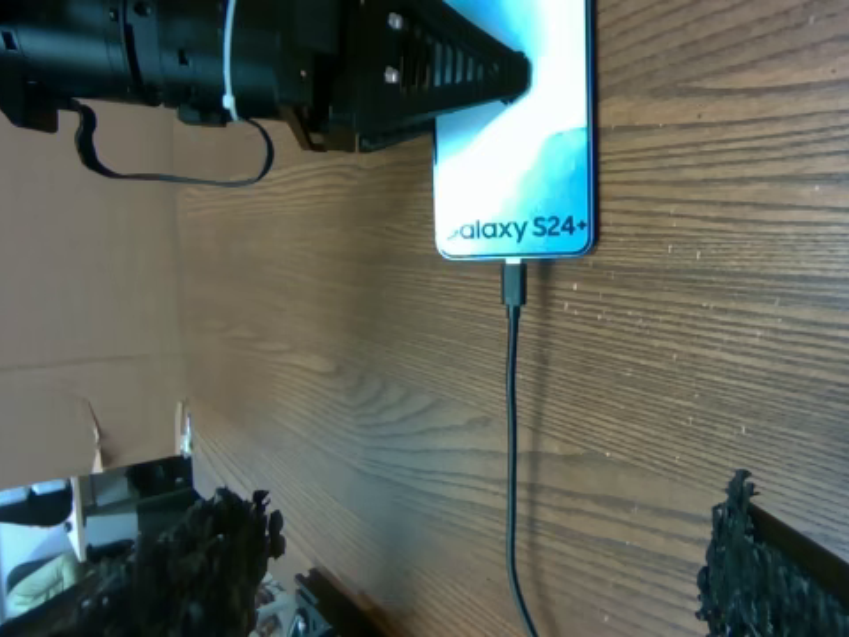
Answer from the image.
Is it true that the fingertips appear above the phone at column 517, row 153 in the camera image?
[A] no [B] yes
A
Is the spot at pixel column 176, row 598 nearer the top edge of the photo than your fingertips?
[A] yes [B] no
B
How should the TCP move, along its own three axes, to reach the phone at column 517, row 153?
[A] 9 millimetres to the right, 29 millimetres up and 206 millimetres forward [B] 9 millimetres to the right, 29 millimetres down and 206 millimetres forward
A
